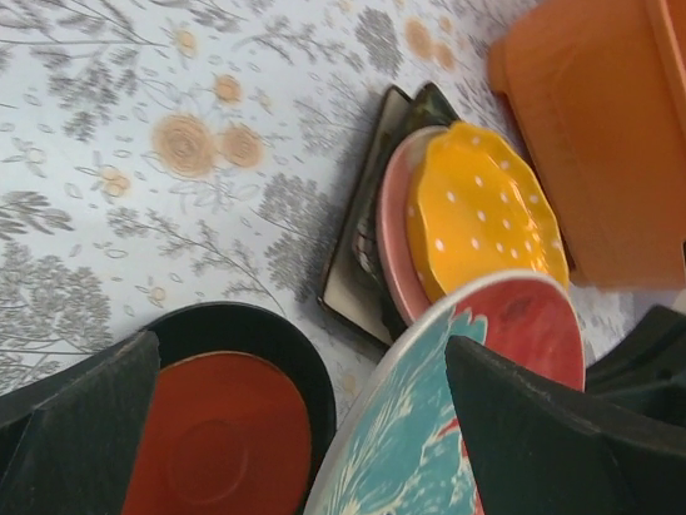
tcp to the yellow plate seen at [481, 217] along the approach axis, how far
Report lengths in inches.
~8.6in
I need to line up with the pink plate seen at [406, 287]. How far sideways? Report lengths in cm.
right by 7.0cm
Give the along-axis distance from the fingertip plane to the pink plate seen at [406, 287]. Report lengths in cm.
~13.4cm
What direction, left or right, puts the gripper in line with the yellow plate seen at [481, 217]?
right
